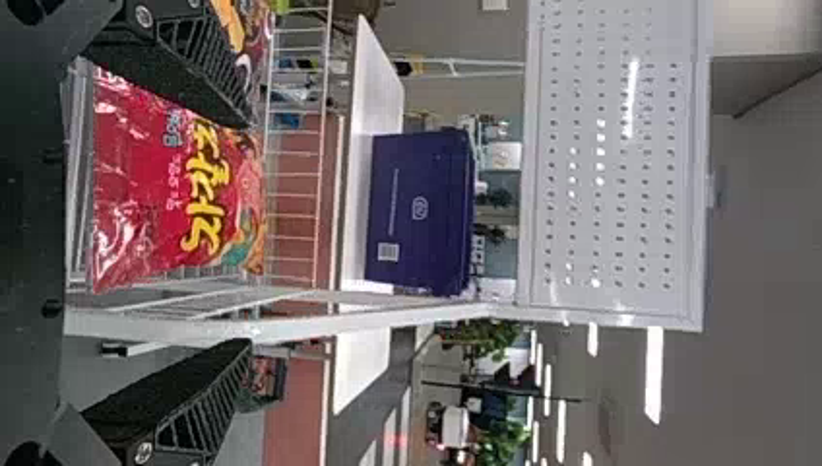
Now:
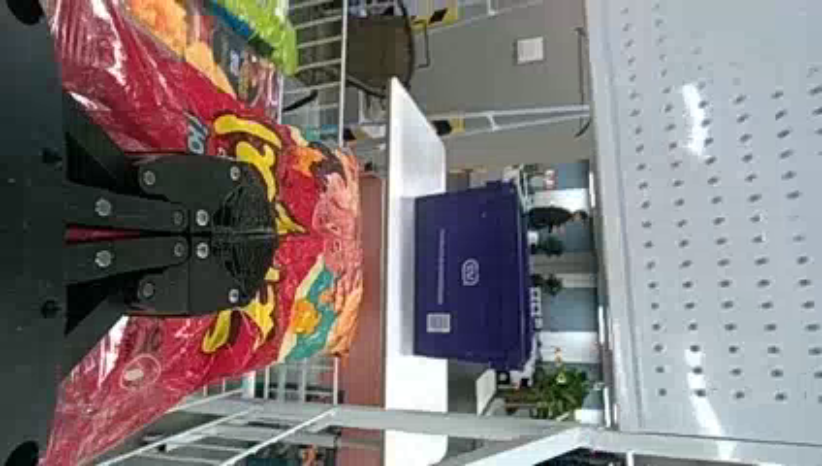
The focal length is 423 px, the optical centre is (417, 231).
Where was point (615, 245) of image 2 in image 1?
[528, 178]
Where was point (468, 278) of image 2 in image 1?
[417, 214]
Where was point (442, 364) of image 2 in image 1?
[389, 287]
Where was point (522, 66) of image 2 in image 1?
[486, 15]
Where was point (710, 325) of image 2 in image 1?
[584, 237]
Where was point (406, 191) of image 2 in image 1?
[365, 129]
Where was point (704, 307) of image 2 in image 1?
[582, 225]
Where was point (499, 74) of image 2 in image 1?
[462, 21]
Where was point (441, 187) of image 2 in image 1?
[398, 127]
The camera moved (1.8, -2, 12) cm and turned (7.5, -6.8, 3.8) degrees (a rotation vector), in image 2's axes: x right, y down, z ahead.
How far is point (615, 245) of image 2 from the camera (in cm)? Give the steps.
In image 1: (528, 178)
Lens distortion: small
With the camera's turn undone = (528, 178) rotated by (-7.5, 6.8, -3.8) degrees = (580, 224)
Parallax in x = 580 - 615 = -35 px
Pixels from centre = 580 - 417 = 163 px
Depth = (focal length * move right - pixels from centre * move ahead) / parallax = (423 * 1.8 - 163 * 12) / (-35) = (761.4 - 1956) / (-35) = -1194.6 / (-35) = 34.1 cm
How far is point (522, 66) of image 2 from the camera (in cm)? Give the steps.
In image 1: (486, 15)
Lens distortion: small
With the camera's turn undone = (486, 15) rotated by (-7.5, 6.8, -3.8) degrees = (521, 71)
Parallax in y = 71 - 66 = 5 px, too small to triangulate
Estimated depth: about 217.7 cm
